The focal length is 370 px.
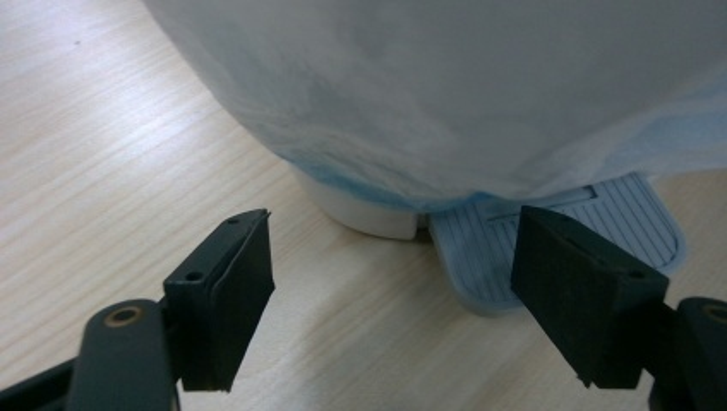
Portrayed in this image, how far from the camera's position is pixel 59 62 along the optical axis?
225 mm

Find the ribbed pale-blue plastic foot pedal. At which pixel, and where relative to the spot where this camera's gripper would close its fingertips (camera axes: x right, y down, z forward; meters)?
[482, 264], offset (0.029, 0.012, 0.006)

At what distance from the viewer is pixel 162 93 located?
8.01 inches

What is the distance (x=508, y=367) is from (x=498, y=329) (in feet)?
0.040

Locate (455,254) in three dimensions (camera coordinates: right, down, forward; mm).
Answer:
(31, 16, 126)

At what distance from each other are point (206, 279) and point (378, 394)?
0.257ft

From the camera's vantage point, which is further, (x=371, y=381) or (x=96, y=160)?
(x=96, y=160)

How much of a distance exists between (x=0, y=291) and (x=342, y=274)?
0.139 metres

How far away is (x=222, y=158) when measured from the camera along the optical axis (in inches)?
6.94

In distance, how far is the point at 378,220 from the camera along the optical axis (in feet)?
0.442

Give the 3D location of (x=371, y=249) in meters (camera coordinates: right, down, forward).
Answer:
(0.003, 0.017, 0.146)

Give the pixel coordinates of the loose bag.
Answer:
[444, 95]

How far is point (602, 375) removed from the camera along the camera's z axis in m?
0.069

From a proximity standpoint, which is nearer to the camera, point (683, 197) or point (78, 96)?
point (683, 197)

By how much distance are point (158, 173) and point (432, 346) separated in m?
0.144

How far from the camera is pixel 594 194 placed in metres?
0.104

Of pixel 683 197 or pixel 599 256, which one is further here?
pixel 683 197

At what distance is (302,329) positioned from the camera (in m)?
0.132

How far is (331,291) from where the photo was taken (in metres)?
0.139
